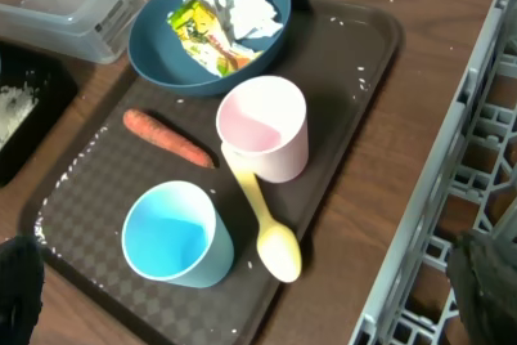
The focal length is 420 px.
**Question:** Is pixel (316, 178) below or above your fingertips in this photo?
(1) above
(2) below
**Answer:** 1

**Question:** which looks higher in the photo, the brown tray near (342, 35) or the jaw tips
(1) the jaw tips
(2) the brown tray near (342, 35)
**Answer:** 2

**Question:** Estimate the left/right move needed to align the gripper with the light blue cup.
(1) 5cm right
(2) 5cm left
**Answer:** 2

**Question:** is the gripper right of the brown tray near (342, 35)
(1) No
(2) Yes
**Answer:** 1

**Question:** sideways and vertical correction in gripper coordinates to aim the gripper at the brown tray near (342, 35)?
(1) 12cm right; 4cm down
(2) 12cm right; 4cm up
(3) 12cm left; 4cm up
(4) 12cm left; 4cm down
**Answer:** 1

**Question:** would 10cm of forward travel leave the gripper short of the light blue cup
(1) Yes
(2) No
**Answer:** 1

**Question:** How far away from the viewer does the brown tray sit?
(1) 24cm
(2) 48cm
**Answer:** 2

